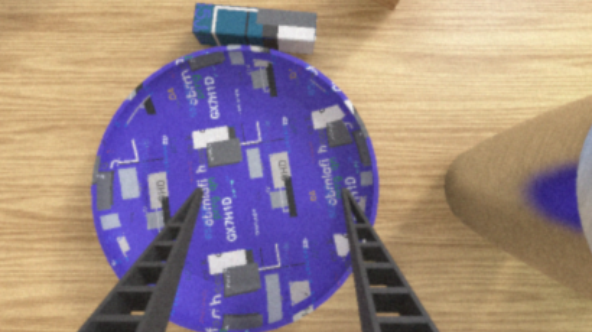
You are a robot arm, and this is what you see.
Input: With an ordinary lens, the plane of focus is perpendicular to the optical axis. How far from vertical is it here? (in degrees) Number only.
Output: 87
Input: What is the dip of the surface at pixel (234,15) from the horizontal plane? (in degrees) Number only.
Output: 0
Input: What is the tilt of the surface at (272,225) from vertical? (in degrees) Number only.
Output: 90
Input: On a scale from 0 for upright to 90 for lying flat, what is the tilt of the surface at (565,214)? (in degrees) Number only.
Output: 2
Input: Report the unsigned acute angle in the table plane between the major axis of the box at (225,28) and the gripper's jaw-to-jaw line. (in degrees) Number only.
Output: 5
